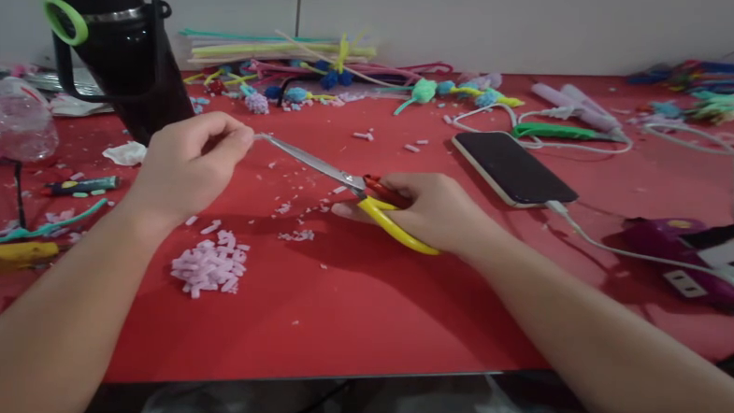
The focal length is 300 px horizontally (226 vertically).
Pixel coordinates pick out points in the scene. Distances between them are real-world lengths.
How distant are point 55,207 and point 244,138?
9.50 inches

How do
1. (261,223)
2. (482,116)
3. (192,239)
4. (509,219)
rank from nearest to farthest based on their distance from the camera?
(192,239) < (261,223) < (509,219) < (482,116)

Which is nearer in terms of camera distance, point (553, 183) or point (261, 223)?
point (261, 223)

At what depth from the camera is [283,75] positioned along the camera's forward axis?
0.49 m

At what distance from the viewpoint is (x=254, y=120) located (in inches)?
16.54

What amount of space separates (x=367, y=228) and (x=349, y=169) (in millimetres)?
116

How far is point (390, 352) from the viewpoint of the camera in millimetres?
234

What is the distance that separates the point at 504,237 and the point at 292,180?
0.21 meters

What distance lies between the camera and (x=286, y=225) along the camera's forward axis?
0.29 meters

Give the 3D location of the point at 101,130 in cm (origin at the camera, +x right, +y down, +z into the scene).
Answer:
(-36.6, -14.5, 34.5)

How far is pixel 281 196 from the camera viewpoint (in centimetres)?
32.1

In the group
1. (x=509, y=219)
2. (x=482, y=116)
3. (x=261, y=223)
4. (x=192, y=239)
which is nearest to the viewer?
(x=192, y=239)

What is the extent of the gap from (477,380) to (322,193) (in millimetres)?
291

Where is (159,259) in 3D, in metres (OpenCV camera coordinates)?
(-0.188, 0.064, 0.236)

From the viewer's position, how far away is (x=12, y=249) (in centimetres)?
16.8

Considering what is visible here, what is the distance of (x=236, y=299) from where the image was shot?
8.97 inches

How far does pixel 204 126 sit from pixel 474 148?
346 millimetres

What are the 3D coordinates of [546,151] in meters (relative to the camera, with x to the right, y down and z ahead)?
(0.232, -0.100, 0.500)

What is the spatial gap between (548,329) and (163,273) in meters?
0.30

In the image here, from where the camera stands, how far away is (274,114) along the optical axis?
0.44 metres

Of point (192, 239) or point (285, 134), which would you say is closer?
point (192, 239)

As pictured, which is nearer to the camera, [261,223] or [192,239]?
[192,239]

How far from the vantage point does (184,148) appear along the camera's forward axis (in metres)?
0.17
